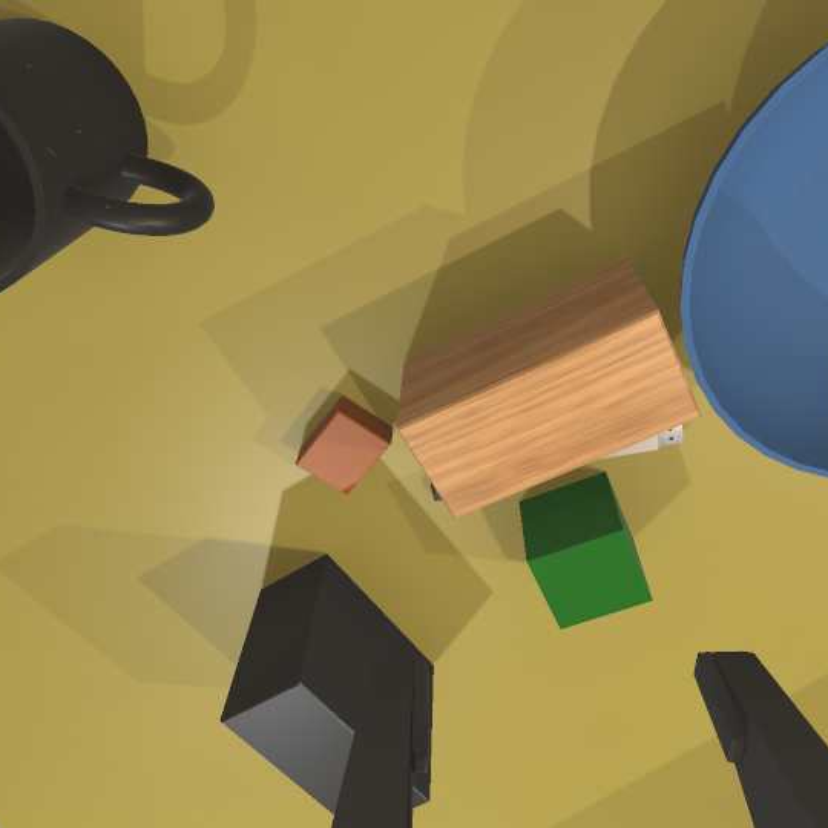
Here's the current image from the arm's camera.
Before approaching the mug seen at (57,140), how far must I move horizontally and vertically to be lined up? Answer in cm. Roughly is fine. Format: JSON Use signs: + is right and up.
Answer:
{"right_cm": -13, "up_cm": 5}
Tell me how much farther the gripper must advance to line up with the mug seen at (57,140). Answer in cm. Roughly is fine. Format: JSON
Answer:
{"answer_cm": 16}
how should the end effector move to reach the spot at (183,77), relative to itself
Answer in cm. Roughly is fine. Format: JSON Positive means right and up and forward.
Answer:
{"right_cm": -11, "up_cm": 7, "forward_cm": 22}
